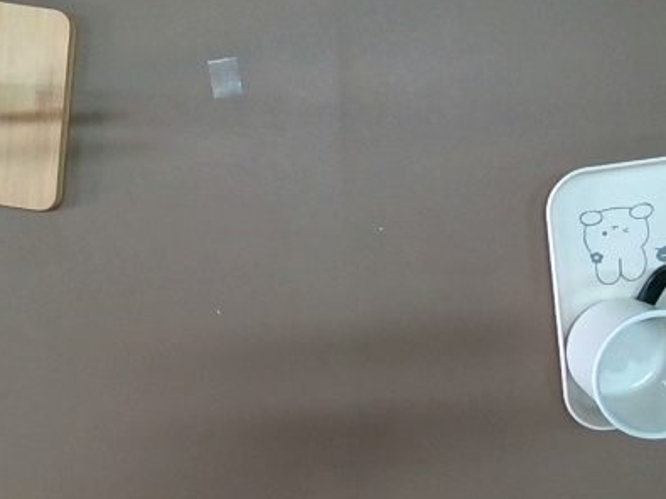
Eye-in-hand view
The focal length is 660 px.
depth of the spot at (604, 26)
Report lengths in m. about 0.522m
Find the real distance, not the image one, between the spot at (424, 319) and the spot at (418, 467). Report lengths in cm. about 13.1cm
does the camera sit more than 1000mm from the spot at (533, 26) no
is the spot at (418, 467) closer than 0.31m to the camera no
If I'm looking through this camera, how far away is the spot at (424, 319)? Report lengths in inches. about 21.5in
